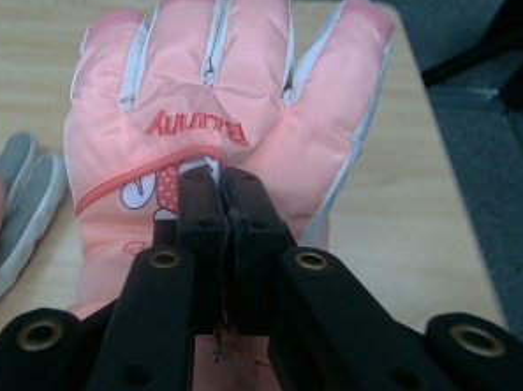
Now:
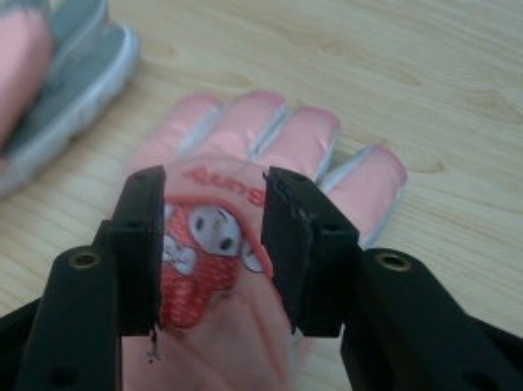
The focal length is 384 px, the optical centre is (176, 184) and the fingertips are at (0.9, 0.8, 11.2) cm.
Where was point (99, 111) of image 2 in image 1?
[49, 217]
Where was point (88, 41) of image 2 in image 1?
[27, 171]
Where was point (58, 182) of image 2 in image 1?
[35, 275]
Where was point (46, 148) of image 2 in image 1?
[19, 255]
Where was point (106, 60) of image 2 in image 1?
[46, 182]
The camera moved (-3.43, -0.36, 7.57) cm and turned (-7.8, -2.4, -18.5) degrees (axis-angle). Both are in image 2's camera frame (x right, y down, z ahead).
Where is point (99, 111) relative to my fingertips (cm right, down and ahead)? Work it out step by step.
In image 1: (49, 217)
Lens distortion: small
Corrected for the turn = (49, 217) rotated by (7.8, 2.4, 18.5) degrees = (70, 126)
Parallax in x = 70 - 99 = -29 px
Pixels from centre = 70 - 176 = -106 px
Depth = (focal length · move right - pixels from centre · move ahead) / parallax = (384 · (-3.43) - (-106) · 7.57) / (-29) = (-1317.12 - (-802.42)) / (-29) = -514.7 / (-29) = 17.7 cm
Right of the camera = (x - centre x) · depth / focal length = (99 - 176) · 17.7 / 384 = -3.5 cm
Down from the camera = (y - centre y) · depth / focal length = (111 - 184) · 17.7 / 384 = -3.4 cm
Offset = (right, down, depth) - fingertips = (-3.5, -3.4, 17.7) - (0.9, 0.8, 11.2) = (-4.4, -4.2, 6.5) cm
Between the fingers? no
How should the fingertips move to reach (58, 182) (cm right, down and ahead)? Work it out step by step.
In image 1: (35, 275)
Lens distortion: small, but the shift is too small to rely on once the turn is undone
Depth ≈ 18.4 cm
Right of the camera = (x - centre x) · depth / focal length = (58 - 176) · 18.4 / 384 = -5.7 cm
Down from the camera = (y - centre y) · depth / focal length = (182 - 184) · 18.4 / 384 = -0.1 cm
Offset = (right, down, depth) - fingertips = (-5.7, -0.1, 18.4) - (0.9, 0.8, 11.2) = (-6.6, -0.9, 7.2) cm
Between the fingers? no
